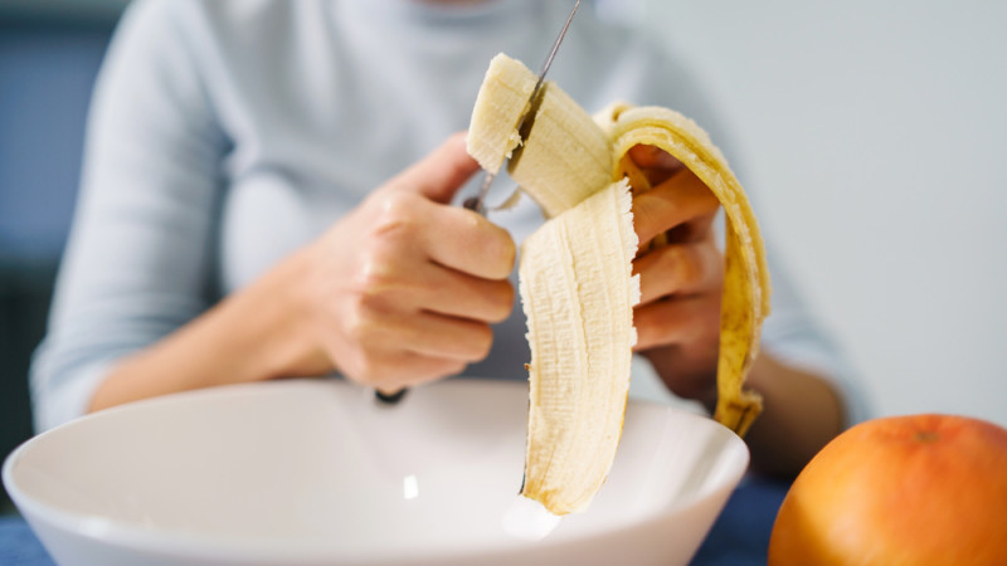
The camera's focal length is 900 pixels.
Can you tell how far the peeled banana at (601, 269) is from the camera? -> 33.6 centimetres
